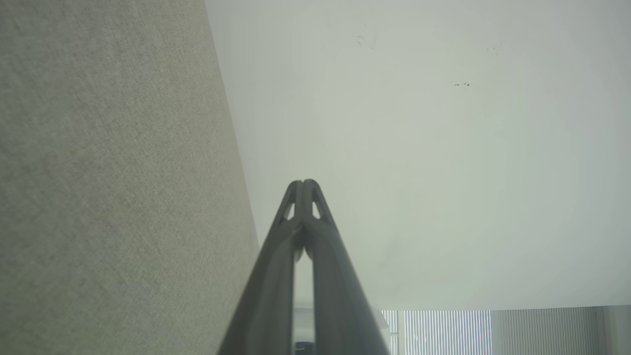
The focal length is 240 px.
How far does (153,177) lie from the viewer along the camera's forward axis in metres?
0.186

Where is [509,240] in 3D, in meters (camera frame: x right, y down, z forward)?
(0.681, 0.250, 0.817)

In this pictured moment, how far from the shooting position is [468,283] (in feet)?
3.042

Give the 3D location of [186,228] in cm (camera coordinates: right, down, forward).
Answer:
(-12.3, 5.7, 22.9)

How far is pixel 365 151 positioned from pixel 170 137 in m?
0.556

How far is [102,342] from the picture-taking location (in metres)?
0.146

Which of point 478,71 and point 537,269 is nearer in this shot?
point 478,71

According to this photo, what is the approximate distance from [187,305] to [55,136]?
7.57 inches

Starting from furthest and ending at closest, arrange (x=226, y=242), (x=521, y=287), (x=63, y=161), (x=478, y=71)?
(x=521, y=287) > (x=478, y=71) > (x=226, y=242) > (x=63, y=161)

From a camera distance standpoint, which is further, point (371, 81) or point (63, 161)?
point (371, 81)

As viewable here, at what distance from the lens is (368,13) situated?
0.492 meters

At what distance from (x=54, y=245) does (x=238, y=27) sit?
52.8 centimetres

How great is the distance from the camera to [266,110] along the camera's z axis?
0.627 meters

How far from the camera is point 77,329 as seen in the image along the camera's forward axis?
0.131 meters

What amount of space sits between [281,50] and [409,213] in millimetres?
655

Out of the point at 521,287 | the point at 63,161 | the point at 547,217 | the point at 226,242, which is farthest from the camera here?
the point at 521,287

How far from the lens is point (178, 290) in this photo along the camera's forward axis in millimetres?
220

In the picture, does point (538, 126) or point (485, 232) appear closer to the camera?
point (538, 126)

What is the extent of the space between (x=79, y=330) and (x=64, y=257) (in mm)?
48

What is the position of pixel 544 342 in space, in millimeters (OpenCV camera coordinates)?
(1048, 791, 1013)

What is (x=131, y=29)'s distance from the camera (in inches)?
6.37

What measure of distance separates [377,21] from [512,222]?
76.8cm

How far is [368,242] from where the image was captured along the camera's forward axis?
3.076 ft
